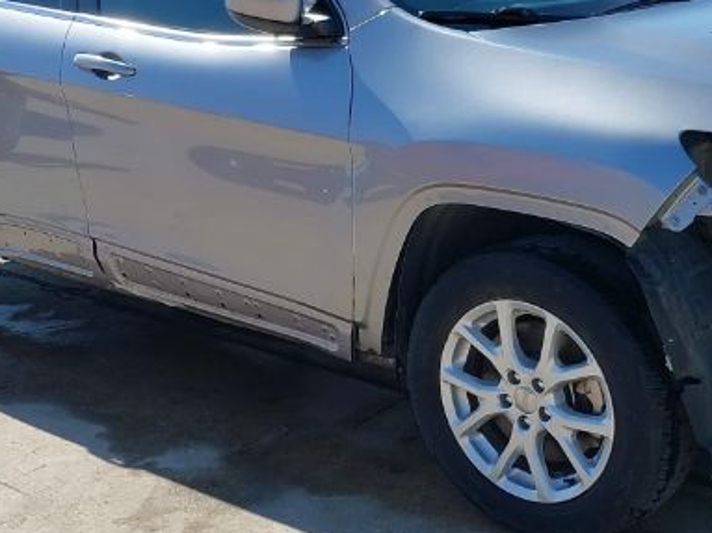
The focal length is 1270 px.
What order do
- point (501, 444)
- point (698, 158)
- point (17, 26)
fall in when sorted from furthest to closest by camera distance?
point (17, 26) > point (501, 444) > point (698, 158)

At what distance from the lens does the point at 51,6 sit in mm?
4491

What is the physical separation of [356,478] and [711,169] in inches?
60.8

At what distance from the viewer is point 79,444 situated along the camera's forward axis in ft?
14.3

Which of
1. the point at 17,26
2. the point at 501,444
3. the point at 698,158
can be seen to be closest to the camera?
the point at 698,158

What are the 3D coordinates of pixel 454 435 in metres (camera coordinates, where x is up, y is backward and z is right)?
(-0.48, -3.59, 0.28)

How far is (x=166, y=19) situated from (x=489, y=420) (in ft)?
5.48

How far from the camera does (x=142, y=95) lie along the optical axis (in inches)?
161

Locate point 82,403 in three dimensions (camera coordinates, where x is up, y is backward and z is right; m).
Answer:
(-0.50, -4.69, -0.99)

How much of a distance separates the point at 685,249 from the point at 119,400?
7.73 ft

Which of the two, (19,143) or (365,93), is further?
(19,143)

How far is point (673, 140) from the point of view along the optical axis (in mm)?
3012

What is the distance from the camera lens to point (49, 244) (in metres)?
4.70

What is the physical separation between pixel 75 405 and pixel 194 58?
4.77ft

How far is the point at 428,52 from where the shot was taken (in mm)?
3469

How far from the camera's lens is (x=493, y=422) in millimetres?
3598

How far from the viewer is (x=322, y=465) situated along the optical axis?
4.10 m

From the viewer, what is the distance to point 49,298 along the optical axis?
596cm

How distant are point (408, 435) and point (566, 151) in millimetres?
1490

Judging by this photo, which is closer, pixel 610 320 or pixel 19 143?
pixel 610 320

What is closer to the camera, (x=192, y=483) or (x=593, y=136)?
(x=593, y=136)

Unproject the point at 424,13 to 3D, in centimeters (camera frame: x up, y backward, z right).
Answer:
(72, -359, 20)

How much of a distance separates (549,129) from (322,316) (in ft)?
3.34
